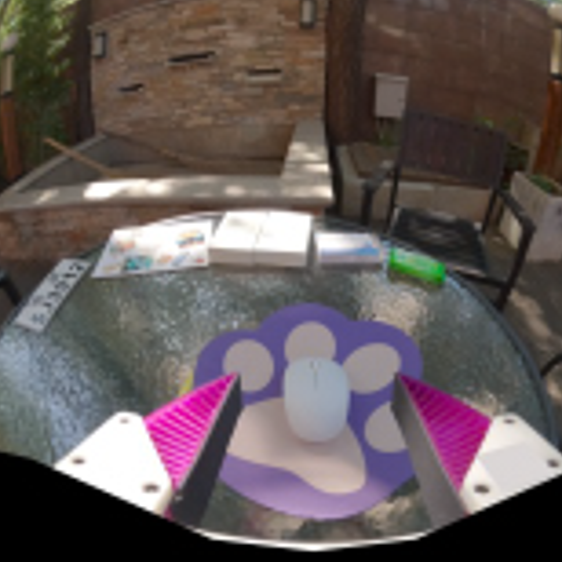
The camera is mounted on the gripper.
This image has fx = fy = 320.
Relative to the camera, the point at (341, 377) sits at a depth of 29.3 cm.
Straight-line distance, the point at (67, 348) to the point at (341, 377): 35.5 cm.
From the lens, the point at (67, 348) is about 35.4 cm away.
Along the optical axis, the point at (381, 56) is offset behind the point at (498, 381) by 221.1 cm.
